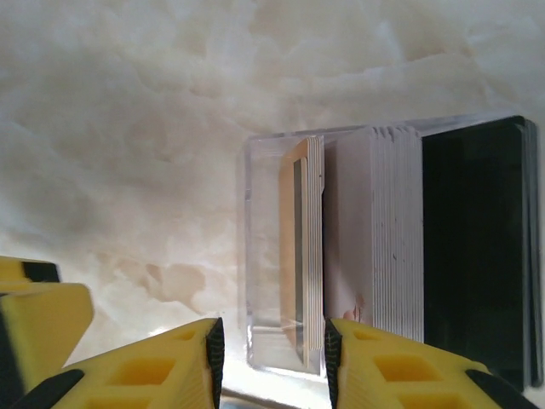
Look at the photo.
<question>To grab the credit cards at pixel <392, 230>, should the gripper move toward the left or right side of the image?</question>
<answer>Right.</answer>
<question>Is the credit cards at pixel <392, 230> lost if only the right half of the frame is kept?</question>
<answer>No.</answer>
